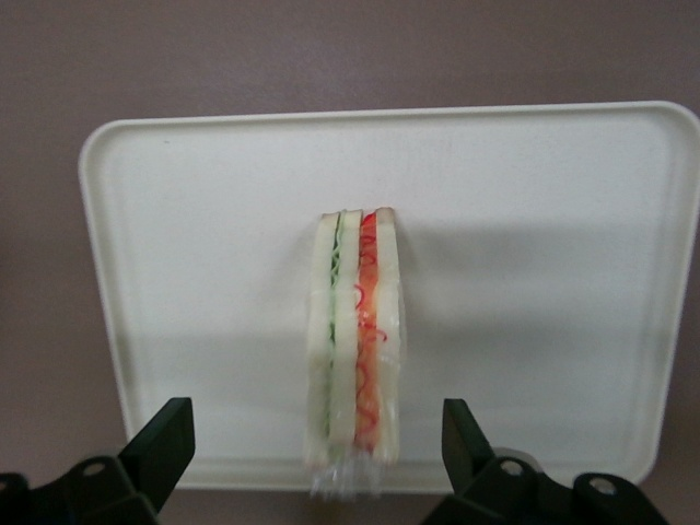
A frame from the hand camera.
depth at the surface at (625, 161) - 0.26 m.
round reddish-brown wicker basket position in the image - No round reddish-brown wicker basket visible.
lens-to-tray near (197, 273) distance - 0.29 m.
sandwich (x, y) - (356, 328)
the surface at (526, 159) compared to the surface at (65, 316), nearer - The surface at (526, 159).
